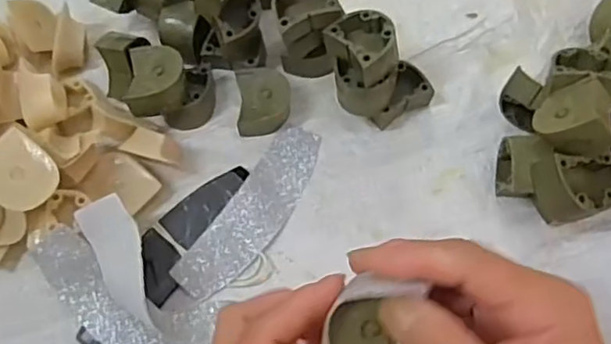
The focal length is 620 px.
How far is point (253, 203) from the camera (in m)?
0.441
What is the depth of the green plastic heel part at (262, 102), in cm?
47.1
